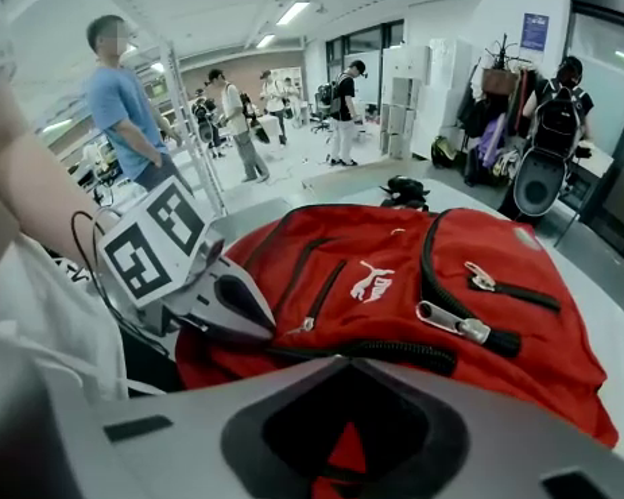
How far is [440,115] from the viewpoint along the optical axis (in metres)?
1.987

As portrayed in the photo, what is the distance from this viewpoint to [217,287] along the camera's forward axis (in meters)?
0.208

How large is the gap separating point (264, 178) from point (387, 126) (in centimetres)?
204.5

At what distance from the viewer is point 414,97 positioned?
7.257 ft

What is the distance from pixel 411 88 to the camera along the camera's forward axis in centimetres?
217.0

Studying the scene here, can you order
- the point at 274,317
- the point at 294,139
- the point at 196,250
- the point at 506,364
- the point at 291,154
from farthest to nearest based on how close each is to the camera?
the point at 294,139, the point at 291,154, the point at 274,317, the point at 196,250, the point at 506,364

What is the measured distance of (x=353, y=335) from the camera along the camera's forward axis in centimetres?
14.0

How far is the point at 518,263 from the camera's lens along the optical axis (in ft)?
0.427

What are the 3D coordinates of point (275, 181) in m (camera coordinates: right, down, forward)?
(-0.522, -0.947, 2.814)

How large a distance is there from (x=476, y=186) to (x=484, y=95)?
1031 mm

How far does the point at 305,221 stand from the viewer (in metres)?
0.344

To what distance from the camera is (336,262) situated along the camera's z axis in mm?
306

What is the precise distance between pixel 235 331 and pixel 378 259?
0.197 m

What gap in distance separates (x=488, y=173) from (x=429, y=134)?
0.974m

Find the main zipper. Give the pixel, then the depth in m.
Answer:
(359, 349), 0.133 m

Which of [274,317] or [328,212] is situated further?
[328,212]

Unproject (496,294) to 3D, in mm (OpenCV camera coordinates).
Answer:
(139, 34, 114)

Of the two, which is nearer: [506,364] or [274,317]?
[506,364]
